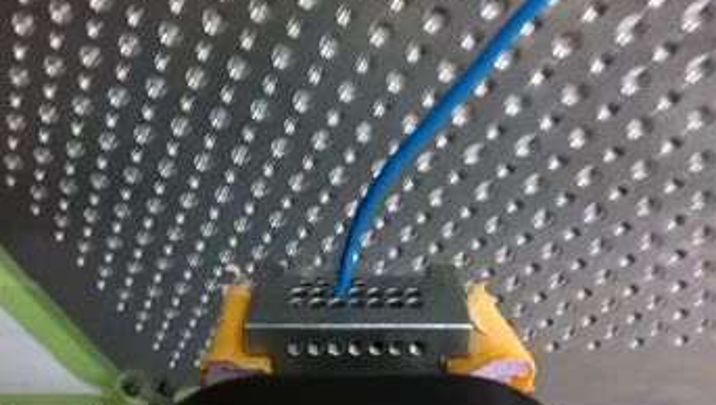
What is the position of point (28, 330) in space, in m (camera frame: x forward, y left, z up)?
(0.417, 0.221, -0.086)

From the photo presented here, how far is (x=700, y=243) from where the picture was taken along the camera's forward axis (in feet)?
0.87

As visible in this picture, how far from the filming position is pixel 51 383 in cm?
46.9

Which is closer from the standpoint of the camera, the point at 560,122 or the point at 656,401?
the point at 560,122

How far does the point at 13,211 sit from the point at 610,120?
297 millimetres

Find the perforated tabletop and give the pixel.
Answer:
(631, 211)

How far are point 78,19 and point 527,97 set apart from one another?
17.5 cm

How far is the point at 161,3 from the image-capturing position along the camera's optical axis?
0.24m

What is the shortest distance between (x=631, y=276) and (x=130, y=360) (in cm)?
31.4

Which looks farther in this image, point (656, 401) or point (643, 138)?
point (656, 401)

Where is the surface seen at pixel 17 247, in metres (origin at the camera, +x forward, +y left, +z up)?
(0.356, 0.194, -0.026)

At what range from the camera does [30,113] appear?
11.24 inches

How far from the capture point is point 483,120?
244 millimetres

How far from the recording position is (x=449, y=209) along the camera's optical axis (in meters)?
0.28

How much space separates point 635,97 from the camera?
227mm

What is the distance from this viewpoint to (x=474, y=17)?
21.8 centimetres

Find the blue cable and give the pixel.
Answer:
[414,143]

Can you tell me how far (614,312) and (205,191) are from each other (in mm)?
203

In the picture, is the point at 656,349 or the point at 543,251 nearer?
the point at 543,251
